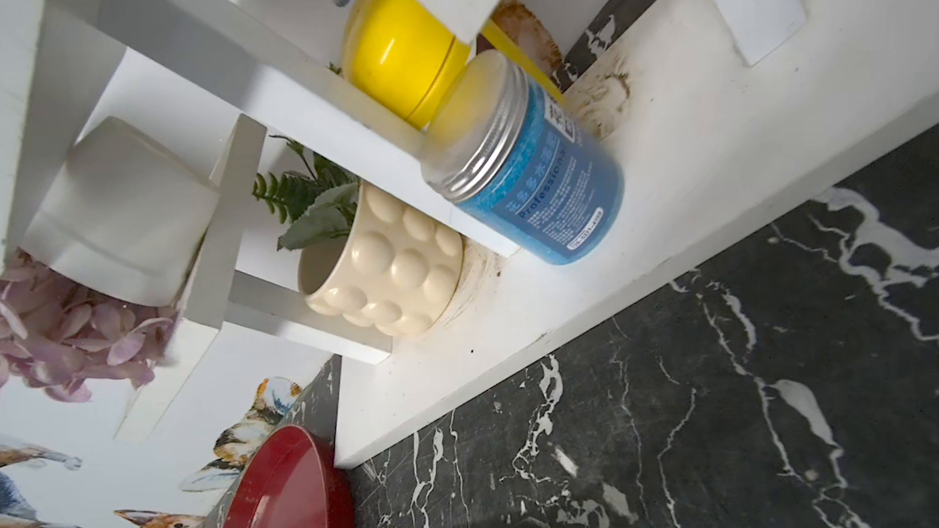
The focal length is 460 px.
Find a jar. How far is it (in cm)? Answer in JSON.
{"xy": [510, 155], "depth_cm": 19.3}
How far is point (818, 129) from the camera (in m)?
0.179
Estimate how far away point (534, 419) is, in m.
0.267
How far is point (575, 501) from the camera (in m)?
0.230
